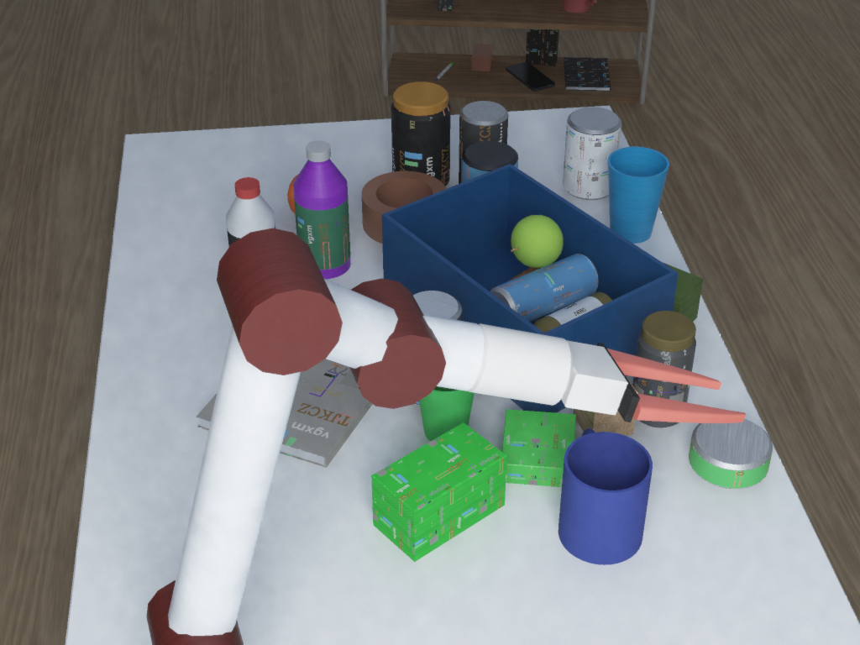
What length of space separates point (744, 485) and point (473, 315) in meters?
0.354

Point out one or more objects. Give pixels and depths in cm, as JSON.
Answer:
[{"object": "can", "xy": [549, 287], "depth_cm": 154.8}]

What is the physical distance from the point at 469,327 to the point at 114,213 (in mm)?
2205

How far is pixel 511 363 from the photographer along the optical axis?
103.8 centimetres

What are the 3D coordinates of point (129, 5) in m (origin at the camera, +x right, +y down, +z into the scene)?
(-0.904, -0.954, 4.011)

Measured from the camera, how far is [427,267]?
1562mm

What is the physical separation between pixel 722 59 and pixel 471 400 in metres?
2.557

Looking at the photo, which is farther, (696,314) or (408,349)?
(696,314)

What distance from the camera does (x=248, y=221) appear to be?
5.280 ft

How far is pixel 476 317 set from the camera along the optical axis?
1513mm

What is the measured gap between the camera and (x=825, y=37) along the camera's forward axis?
3836 mm

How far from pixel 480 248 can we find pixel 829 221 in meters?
1.586

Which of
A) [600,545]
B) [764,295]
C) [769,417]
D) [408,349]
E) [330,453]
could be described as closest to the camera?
[408,349]

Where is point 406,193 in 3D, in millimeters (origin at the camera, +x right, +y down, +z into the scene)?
(-32, -177, 1825)

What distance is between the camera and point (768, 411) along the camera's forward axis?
254.4 centimetres

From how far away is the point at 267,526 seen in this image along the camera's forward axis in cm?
136.2

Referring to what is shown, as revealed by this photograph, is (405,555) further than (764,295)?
No

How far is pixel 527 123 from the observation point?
2.028 meters
